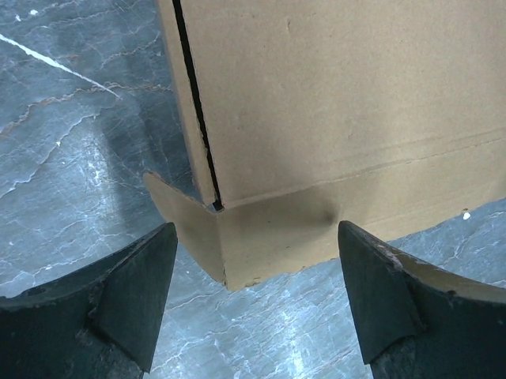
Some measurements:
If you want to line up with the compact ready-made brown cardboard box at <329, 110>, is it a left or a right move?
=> right
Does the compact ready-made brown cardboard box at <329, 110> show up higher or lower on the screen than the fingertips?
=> higher
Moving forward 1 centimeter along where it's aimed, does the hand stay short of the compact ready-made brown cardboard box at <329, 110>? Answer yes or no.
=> yes
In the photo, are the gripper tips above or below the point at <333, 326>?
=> above
